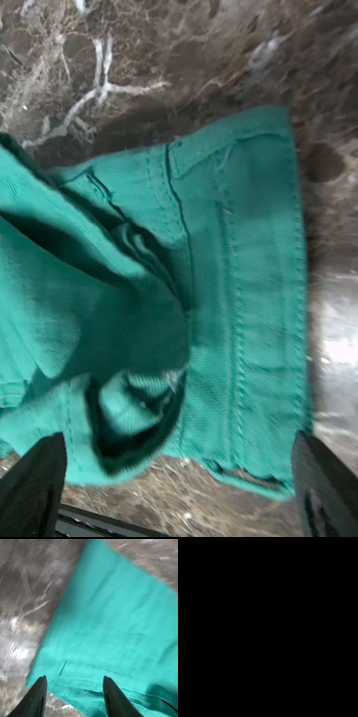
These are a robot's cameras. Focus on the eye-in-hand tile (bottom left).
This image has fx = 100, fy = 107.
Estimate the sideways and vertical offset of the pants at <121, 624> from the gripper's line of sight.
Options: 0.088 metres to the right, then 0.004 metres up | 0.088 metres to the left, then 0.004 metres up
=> 0.088 metres to the right, then 0.004 metres up
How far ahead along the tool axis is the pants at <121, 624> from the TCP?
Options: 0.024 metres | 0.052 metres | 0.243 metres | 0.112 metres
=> 0.112 metres
